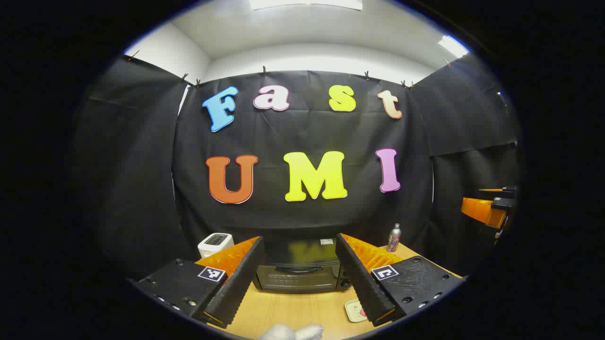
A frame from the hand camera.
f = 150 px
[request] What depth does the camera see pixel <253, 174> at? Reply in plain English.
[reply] Pixel <253, 174> sits 29.7 inches from the camera.
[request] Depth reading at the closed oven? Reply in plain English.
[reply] The closed oven has a depth from the camera of 13.0 inches.
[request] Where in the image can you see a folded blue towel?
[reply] I can't see the folded blue towel here.
